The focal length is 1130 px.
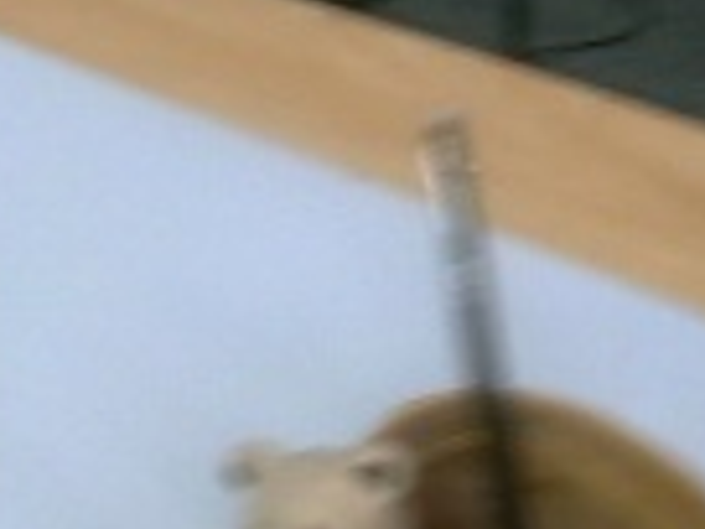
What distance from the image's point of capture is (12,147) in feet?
1.299

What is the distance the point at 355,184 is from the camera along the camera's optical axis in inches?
14.54

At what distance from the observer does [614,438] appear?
0.209 metres

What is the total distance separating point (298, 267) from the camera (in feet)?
1.137

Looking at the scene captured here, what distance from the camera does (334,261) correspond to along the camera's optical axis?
0.348m

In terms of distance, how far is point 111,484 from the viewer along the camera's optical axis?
0.978 feet

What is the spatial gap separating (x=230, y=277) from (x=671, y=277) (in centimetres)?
13.7

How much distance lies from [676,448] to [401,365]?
75 millimetres

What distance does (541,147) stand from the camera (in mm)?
402

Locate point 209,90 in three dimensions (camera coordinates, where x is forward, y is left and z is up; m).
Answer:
(0.440, 0.056, 0.068)

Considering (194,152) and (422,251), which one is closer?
(422,251)

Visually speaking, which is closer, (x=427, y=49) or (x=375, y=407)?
(x=375, y=407)

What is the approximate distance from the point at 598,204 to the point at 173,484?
0.567 ft

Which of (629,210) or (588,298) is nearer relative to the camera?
(588,298)

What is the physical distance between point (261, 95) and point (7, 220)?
0.115m

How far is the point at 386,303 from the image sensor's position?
13.15 inches

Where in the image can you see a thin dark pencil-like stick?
[489, 401]

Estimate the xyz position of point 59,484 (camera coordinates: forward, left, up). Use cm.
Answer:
(29.9, 7.9, -5.9)
